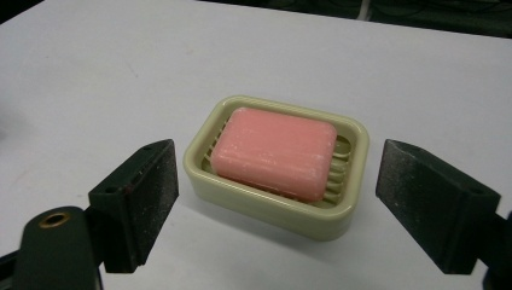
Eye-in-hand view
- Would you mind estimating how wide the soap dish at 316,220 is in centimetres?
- 12.1 cm
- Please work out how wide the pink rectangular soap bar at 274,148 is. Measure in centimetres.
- 7.4 cm
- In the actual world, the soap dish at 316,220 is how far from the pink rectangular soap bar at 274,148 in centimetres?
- 5.1 cm
